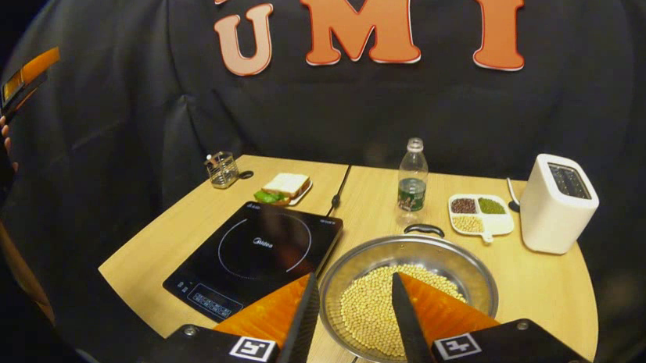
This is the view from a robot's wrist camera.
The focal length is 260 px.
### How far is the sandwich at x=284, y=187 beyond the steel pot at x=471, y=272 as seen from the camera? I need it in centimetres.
Compared with the steel pot at x=471, y=272, the sandwich at x=284, y=187 is farther from the lens by 34.1 centimeters.

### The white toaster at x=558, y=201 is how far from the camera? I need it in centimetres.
The white toaster at x=558, y=201 appears at a camera distance of 30.4 centimeters.

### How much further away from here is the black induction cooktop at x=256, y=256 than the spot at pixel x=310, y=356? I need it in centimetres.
With the spot at pixel x=310, y=356 set to zero depth, the black induction cooktop at x=256, y=256 sits at 14.3 centimeters.

